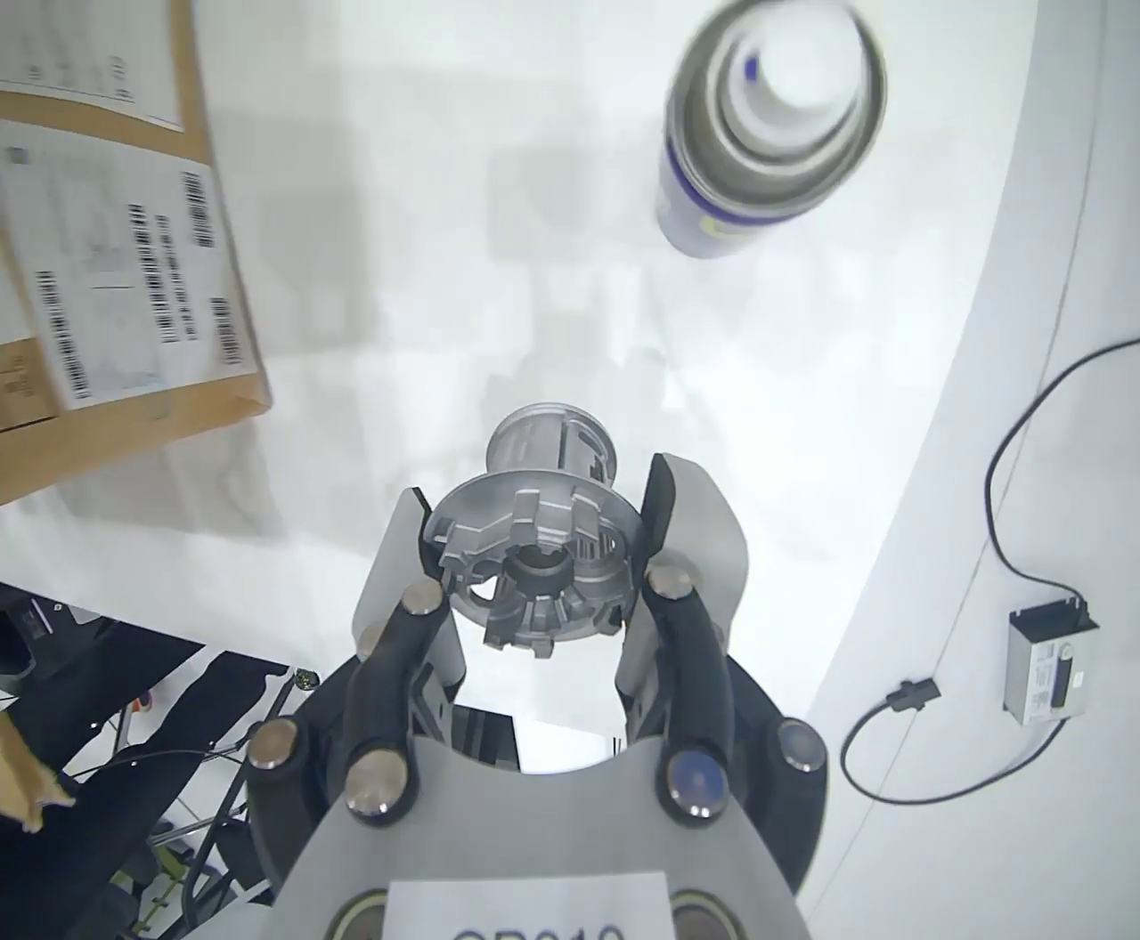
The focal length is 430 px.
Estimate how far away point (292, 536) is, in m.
0.284
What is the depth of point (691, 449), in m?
0.209
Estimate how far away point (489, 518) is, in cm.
9.7
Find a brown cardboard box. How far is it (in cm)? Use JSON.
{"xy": [125, 328], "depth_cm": 16.4}
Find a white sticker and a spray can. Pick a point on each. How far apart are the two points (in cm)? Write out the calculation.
White sticker: at (117, 233), depth ≈ 15.7 cm
Spray can: at (777, 99), depth ≈ 7.4 cm
Difference across the image ≈ 21.8 cm
Depth difference = 15.7 - 7.4 = 8.3 cm
Straight-line distance = √(difference across the image² + depth difference²) = √(21.8² + 8.3²) = 23.3 cm
